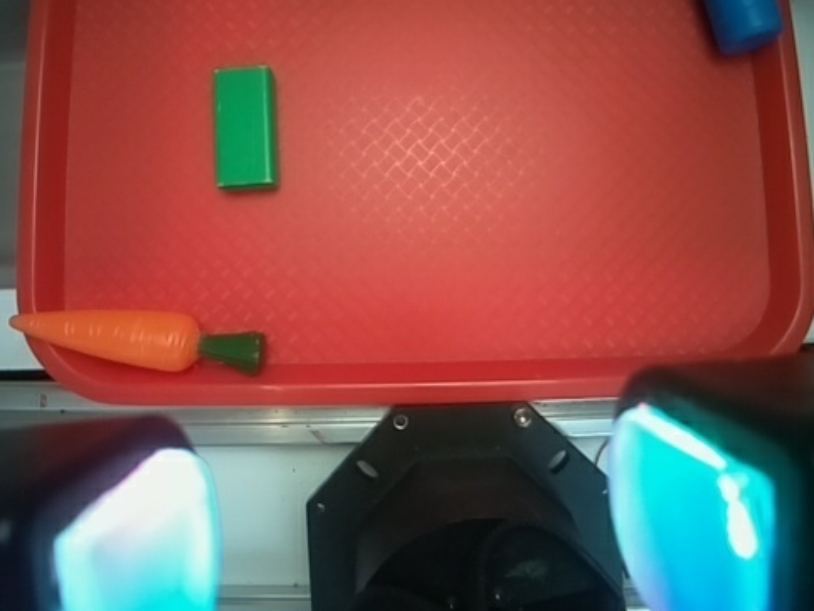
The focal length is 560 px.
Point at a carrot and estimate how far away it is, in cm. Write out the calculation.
Pixel: (126, 337)
Opposite edges: (135, 366), (141, 311)
Size in pixels = √((141 − 135)² + (366 − 311)²) = 55 px
Actual size ≈ 2.6 cm
Depth = focal length × actual size / size in pixels = 560 × 2.6 / 55 = 26.5 cm
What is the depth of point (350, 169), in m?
0.283
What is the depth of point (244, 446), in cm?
27.4
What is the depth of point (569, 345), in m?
0.279
